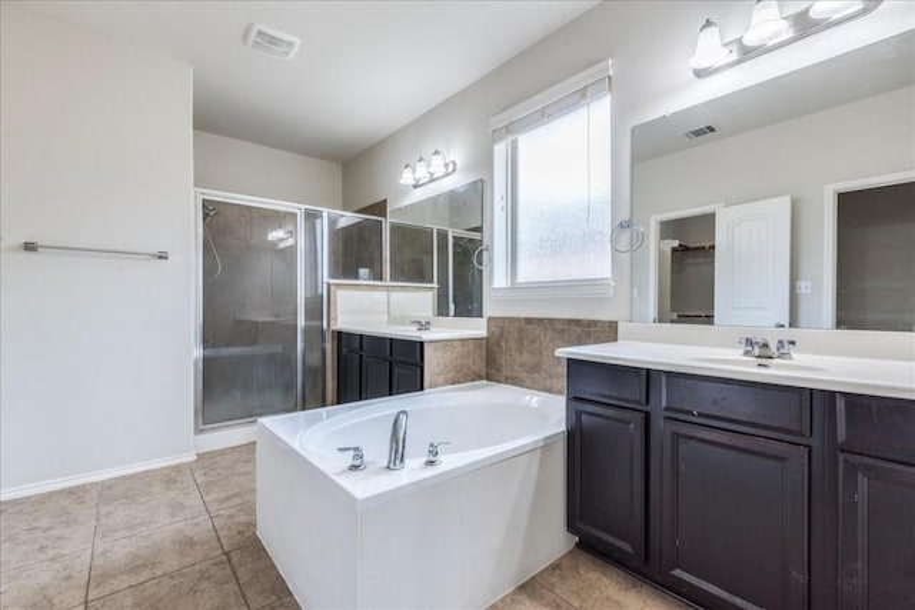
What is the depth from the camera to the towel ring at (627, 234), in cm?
199.2
